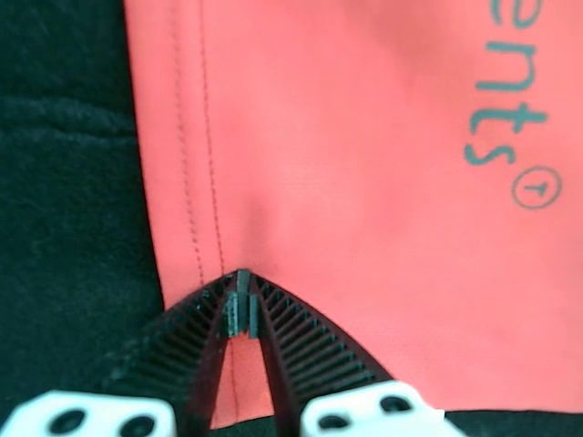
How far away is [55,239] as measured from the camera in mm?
127

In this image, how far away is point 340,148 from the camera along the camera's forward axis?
0.420ft

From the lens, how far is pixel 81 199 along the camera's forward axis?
0.13 meters

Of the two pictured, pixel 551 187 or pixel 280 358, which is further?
pixel 551 187

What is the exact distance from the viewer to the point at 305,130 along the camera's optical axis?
125 mm

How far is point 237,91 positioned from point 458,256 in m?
0.09

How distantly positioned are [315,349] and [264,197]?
51 mm

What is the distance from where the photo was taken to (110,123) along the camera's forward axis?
0.399 ft

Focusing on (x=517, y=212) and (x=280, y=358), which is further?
(x=517, y=212)

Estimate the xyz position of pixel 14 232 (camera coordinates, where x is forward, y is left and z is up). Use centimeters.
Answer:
(12.5, 8.0, -0.6)

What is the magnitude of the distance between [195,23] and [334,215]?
69 millimetres

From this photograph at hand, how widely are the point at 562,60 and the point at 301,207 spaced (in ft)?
0.30

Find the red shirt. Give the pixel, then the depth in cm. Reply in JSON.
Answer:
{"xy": [364, 182], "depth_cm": 13.2}

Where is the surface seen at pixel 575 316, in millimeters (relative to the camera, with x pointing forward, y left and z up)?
(152, -108, -38)

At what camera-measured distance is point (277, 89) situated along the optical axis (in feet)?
0.40

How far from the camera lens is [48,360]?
13.7cm

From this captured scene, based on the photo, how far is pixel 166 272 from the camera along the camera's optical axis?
13.0cm
